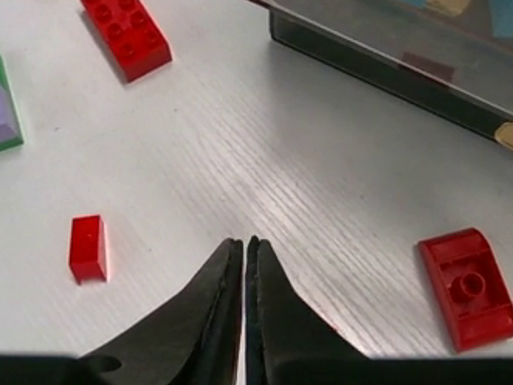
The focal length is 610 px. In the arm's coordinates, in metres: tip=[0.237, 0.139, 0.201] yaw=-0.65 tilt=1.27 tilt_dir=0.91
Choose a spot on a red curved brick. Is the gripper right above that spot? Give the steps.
Red curved brick: at (468, 291)
Spot straight below the gripper: (249, 347)
Error right in the image ≈ 0.117 m
Error up in the image ≈ 0.028 m
Image right, in the arm's axes = (cos(yaw), sin(yaw)) = (cos(-0.65), sin(-0.65)) = (0.796, -0.605)
Image up, in the arm's axes = (-sin(yaw), cos(yaw)) = (0.605, 0.796)
Move = error right × image right + error up × image up = 0.117 × (0.796, -0.605) + 0.028 × (0.605, 0.796) = (0.110, -0.048) m
Goal = tip + move = (0.237, 0.139) + (0.110, -0.048) = (0.347, 0.091) m
Length of the move = √(0.110² + (-0.048)²) = 0.120 m
Lined up (within 0.02 m)? 0.120 ≥ 0.02, so no
